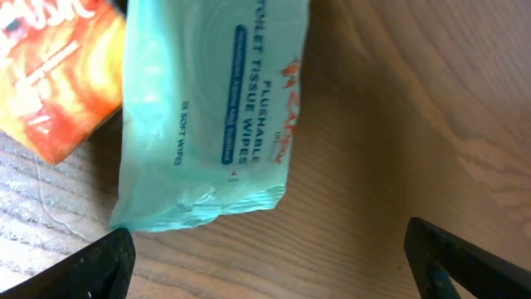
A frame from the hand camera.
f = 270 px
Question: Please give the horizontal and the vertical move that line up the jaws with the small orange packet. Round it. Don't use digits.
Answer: Left six centimetres, up seven centimetres

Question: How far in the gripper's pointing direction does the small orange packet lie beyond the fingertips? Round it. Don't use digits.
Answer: Two centimetres

